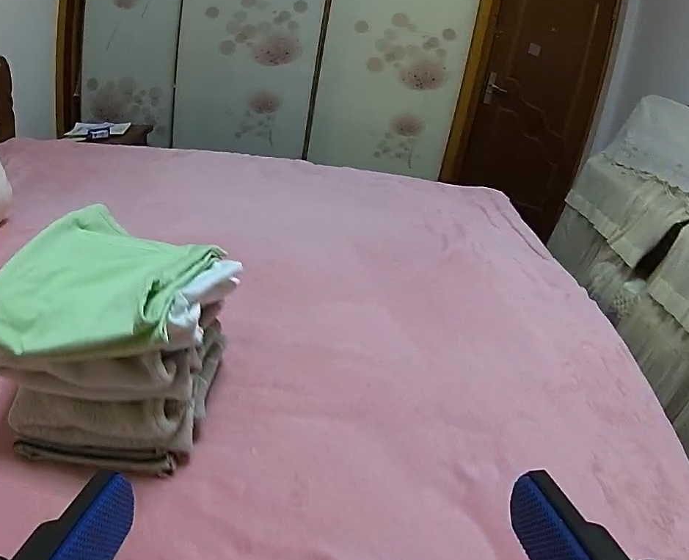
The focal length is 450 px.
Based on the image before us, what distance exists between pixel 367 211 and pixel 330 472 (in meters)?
0.844

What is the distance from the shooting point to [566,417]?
0.616 metres

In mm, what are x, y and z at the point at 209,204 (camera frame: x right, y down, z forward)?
(-341, -200, 1115)

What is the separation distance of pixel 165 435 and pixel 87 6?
91.60 inches

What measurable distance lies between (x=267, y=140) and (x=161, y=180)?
3.282 feet

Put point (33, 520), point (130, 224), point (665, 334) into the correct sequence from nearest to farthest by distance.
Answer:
point (33, 520) < point (130, 224) < point (665, 334)

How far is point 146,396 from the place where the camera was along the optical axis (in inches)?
16.21

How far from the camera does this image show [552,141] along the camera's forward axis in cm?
268.5

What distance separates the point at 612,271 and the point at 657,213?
11.19 inches

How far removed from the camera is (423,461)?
51.4cm

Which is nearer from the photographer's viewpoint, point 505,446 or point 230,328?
point 505,446

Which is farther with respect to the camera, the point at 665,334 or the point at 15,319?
the point at 665,334

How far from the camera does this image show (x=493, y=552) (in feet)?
1.352

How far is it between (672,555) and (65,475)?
30.73 inches

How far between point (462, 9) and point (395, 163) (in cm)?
86.3

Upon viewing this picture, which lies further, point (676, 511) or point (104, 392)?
point (676, 511)

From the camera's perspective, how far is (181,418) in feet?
1.444

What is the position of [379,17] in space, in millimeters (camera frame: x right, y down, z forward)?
(177, -1226, 1842)

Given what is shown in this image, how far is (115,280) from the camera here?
1.424 ft

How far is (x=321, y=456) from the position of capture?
499mm

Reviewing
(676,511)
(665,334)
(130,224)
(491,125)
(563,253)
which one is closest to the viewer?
(676,511)

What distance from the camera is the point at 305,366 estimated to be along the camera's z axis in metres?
0.631

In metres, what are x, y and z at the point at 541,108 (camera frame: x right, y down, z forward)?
(1.268, -1.142, 2.585)
